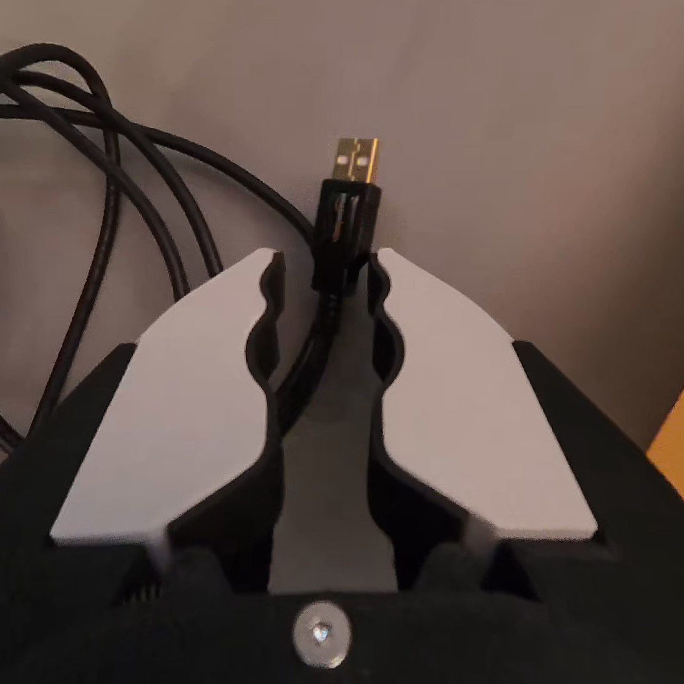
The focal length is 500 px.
Question: Compare the stiff black plug at (x=344, y=223) with pixel (x=579, y=532): which one is closer to the camera?
Answer: Pixel (x=579, y=532)

Question: Estimate depth: pixel (x=77, y=211). I need it in inches.
Answer: 7.2in

Question: which one is more distant pixel (x=394, y=600) or pixel (x=552, y=421)
Answer: Pixel (x=552, y=421)

Question: If I'm looking through this camera, how far away is pixel (x=631, y=62)? I need it in inches.
Answer: 5.5in

Question: Estimate the distance that separates the stiff black plug at (x=344, y=223) and pixel (x=394, y=600). I need it in inches.
Answer: 3.9in

Question: Find the depth of pixel (x=334, y=238). I need it in inches.
Answer: 5.4in

